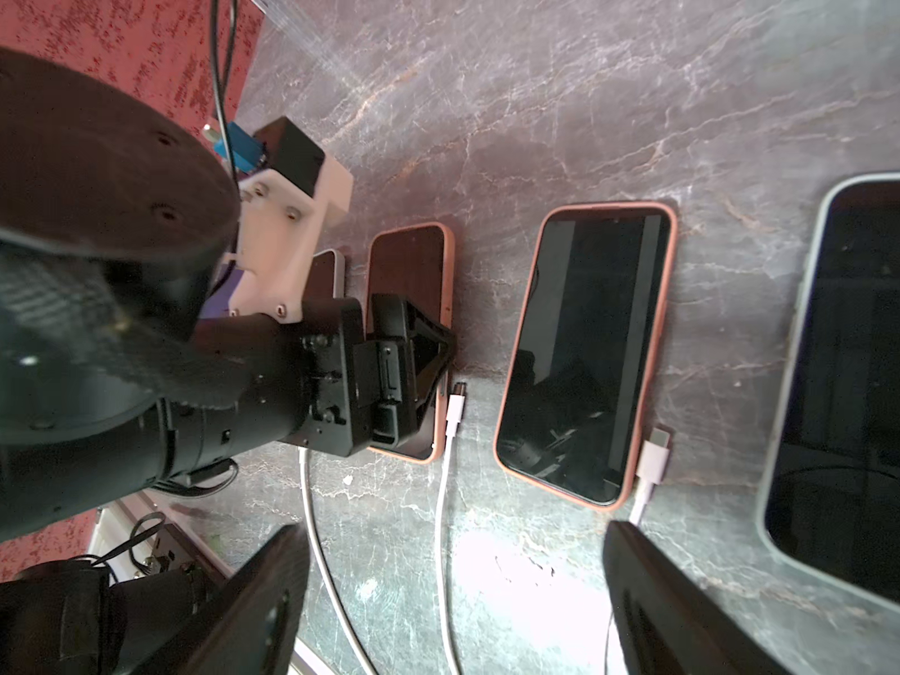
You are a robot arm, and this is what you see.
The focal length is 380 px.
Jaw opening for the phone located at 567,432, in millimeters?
74 mm

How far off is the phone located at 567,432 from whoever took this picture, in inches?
7.9 in

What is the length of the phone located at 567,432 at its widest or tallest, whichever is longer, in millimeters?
152 mm

